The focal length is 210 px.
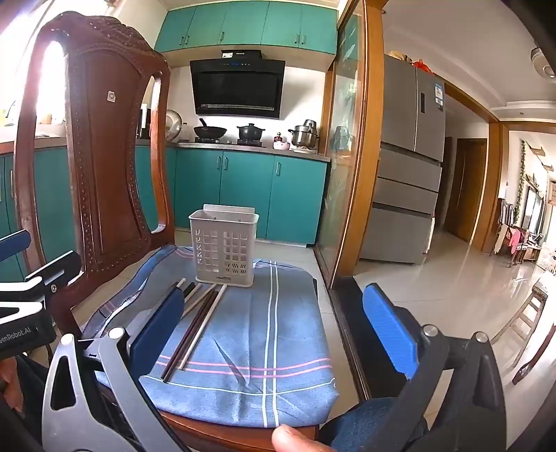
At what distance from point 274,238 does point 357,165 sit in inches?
39.73

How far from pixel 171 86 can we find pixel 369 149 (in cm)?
218.0

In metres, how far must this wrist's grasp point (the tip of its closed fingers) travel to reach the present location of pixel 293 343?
0.23

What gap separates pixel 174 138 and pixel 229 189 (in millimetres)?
714

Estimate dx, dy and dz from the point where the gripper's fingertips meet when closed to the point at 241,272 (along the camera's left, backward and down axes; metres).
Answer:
(0.075, -0.330, 0.067)

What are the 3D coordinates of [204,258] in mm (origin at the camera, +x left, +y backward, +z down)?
(154, -448, 73)

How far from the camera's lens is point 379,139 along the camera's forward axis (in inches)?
45.37

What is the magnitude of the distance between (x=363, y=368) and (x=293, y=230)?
1.27m

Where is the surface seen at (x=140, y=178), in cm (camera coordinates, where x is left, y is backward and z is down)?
(87.6, -117.0, -30.6)

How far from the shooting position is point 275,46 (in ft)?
4.62

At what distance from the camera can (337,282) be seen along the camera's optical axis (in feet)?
4.36

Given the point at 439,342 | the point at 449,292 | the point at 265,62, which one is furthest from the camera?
the point at 265,62

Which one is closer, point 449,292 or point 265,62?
point 449,292

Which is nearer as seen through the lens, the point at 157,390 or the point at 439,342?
the point at 439,342

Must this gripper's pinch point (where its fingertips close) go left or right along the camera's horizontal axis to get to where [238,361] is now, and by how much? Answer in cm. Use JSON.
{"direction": "left", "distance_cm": 5.4}

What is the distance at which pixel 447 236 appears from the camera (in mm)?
2974

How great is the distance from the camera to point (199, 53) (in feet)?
4.96

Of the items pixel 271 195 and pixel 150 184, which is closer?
pixel 150 184

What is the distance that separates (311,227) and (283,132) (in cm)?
100.9

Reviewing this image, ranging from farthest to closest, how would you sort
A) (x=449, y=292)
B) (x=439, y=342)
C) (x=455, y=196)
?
1. (x=455, y=196)
2. (x=449, y=292)
3. (x=439, y=342)

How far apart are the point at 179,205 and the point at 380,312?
1.90 m

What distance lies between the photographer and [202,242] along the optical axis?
1.426ft

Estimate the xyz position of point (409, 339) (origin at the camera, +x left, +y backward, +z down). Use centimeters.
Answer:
(-5.2, -6.2, 4.4)

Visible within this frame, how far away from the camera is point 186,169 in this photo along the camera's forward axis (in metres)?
1.66

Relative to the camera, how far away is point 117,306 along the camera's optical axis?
30.7 cm

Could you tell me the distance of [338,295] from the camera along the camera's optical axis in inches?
46.97

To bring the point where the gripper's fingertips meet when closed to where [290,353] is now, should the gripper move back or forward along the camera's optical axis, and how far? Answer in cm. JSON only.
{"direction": "forward", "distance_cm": 15.3}
